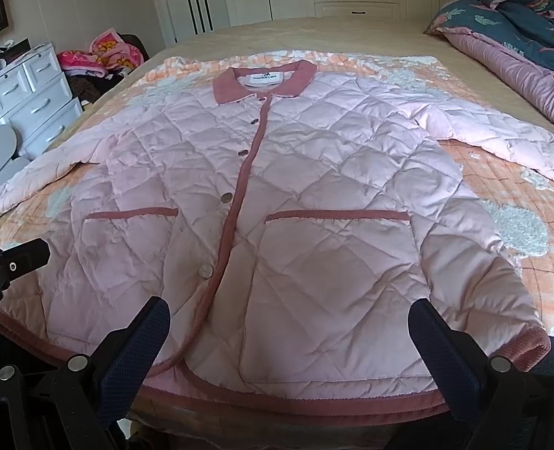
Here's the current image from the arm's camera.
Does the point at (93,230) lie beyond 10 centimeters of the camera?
yes
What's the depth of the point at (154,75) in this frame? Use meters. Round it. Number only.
0.82
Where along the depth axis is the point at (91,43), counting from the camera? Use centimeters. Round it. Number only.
174
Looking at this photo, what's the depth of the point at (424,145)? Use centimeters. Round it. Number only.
35
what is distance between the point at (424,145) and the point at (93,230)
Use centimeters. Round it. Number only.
44
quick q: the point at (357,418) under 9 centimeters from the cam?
no
